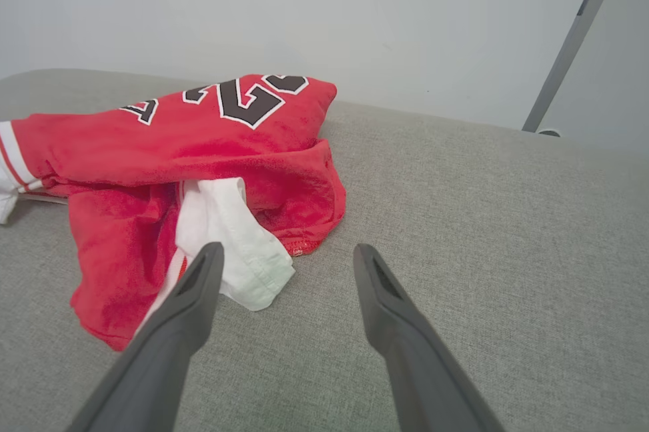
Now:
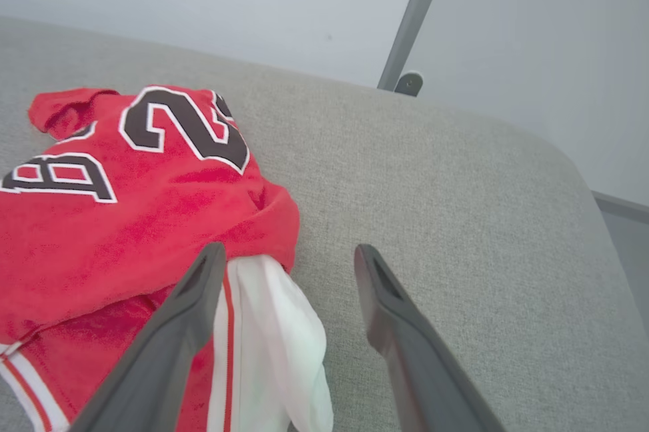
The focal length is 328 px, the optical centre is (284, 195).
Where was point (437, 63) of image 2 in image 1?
[581, 115]
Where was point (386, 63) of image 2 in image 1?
[526, 119]
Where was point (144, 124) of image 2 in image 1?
moved
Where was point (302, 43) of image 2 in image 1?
[438, 98]
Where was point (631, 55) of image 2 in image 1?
out of view
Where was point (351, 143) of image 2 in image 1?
[544, 171]
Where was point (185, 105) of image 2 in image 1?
moved
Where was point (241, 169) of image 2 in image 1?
moved
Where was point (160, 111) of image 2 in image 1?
moved
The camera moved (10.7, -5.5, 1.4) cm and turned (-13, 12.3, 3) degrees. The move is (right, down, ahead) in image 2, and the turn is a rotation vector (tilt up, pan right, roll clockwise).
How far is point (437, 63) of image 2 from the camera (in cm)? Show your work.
In image 1: (581, 115)
Lens distortion: too large to triangulate
Depth ~ 59.0 cm
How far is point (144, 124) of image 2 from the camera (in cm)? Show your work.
In image 1: it moved, so can't triangulate
Depth ~ 19.9 cm
